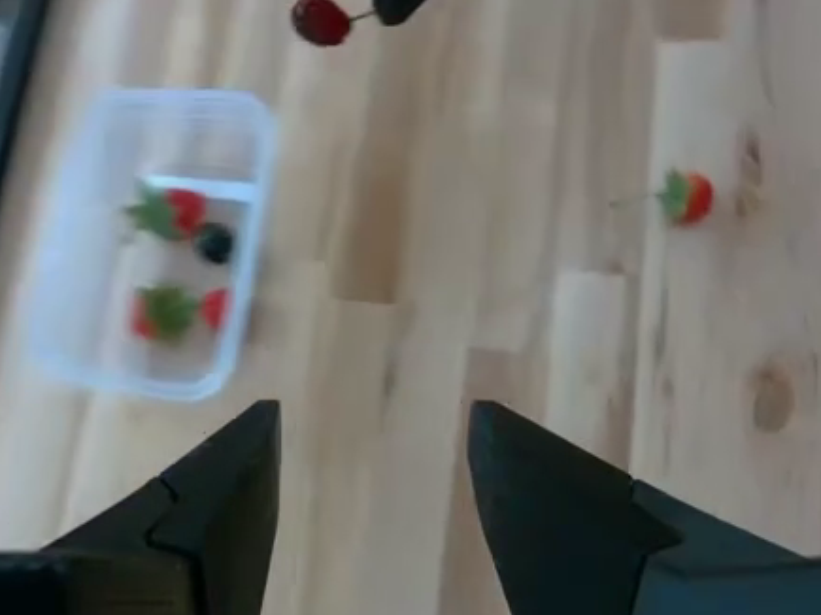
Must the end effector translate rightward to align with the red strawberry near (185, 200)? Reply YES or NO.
NO
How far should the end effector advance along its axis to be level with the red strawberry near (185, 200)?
It's 0.291 m.
